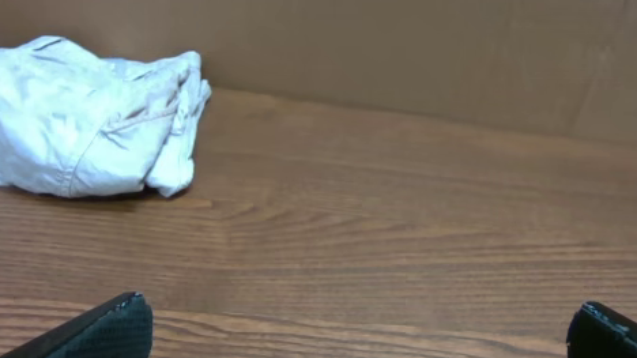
1. Range to the surface at 242,234? Answer in a sentence.
The surface at 242,234 is at a depth of 37.4 cm.
2. Distance of the surface at 311,56 from camera < 100 cm?
Yep
3. what depth is the brown cardboard wall at 472,10 at
Answer in a sentence.
The brown cardboard wall at 472,10 lies at roughly 53.8 cm from the camera.
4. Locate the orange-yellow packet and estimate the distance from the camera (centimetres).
I'd need a view that shows the orange-yellow packet, and this one doesn't.
